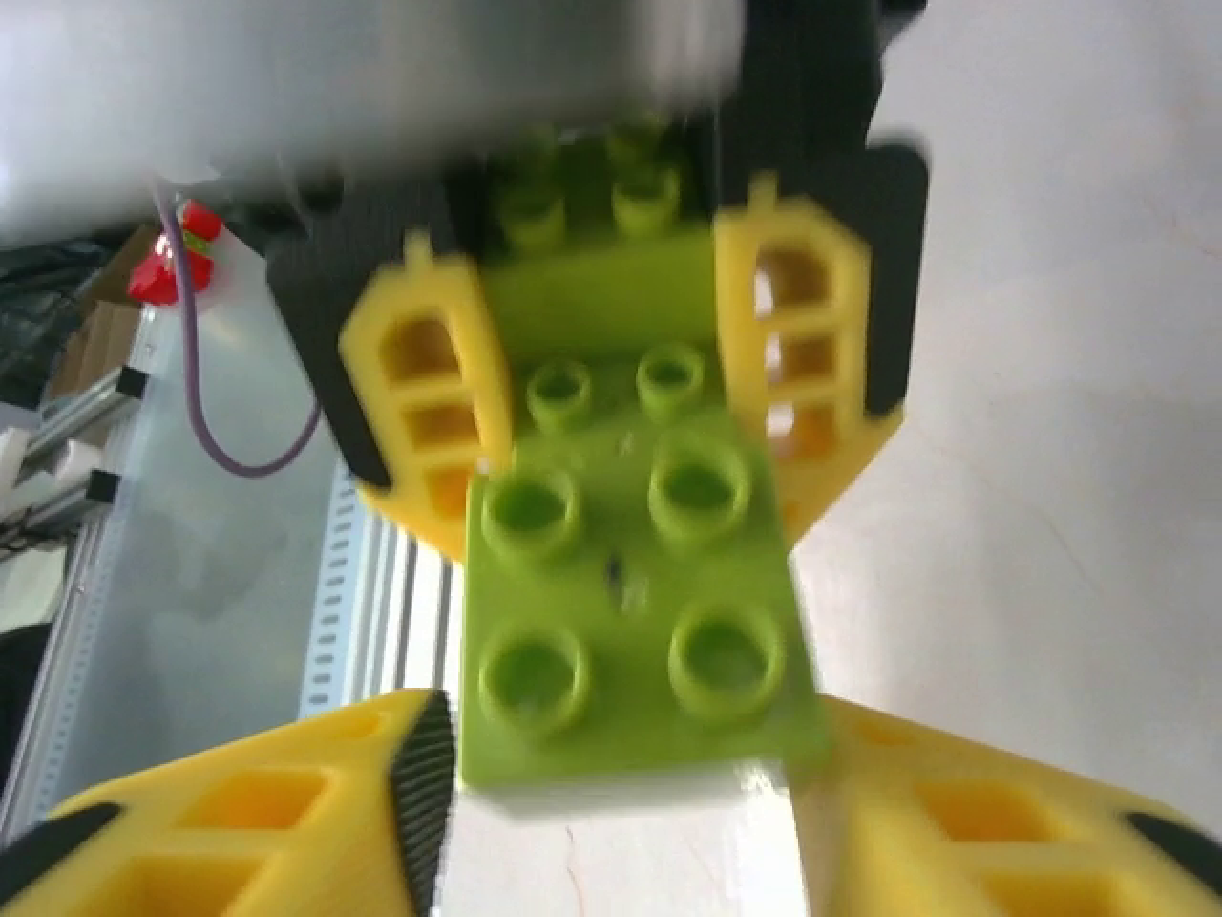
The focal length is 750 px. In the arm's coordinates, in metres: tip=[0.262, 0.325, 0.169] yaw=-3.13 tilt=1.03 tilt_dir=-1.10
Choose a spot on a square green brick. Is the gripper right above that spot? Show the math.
Square green brick: pixel (631, 612)
Going straight down, the gripper lands at: (618, 726)
Error right in the image: about 0.013 m
Error up in the image: about 0.011 m
Image right, in the arm's axes = (cos(yaw), sin(yaw)) = (cos(-3.13), sin(-3.13)) = (-1.000, -0.012)
Image up, in the arm's axes = (-sin(yaw), cos(yaw)) = (0.012, -1.000)
Move = error right * image right + error up * image up = 0.013 * (-1.000, -0.012) + 0.011 * (0.012, -1.000) = (-0.013, -0.011) m
New position = tip + move = (0.262, 0.325) + (-0.013, -0.011) = (0.249, 0.314) m
Length of the move = sqrt((-0.013)^2 + (-0.011)^2) = 0.017 m
Lined up (within 0.02 m)? 0.017 < 0.02, so yes
